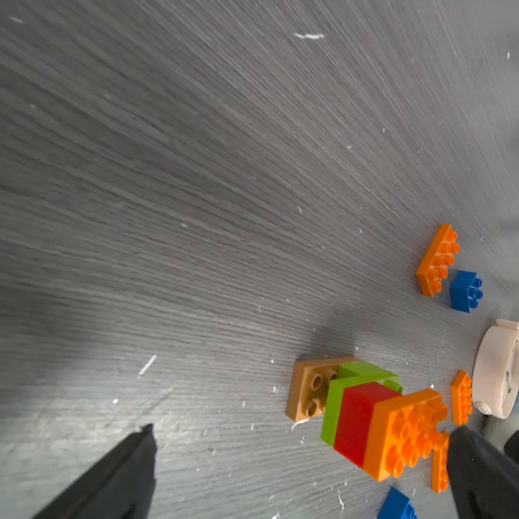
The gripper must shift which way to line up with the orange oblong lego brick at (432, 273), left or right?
I'm going with right.
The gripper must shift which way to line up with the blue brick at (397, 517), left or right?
I'm going with right.
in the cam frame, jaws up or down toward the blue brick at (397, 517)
Down, in the image.
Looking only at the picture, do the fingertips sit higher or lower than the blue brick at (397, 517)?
The fingertips are higher in the picture.
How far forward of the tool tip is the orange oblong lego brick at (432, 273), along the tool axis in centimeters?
19.8 cm from the fingertips.
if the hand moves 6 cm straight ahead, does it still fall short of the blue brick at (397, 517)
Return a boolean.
True
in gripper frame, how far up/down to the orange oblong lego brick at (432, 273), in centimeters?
It's 4.5 cm down in the gripper's frame.
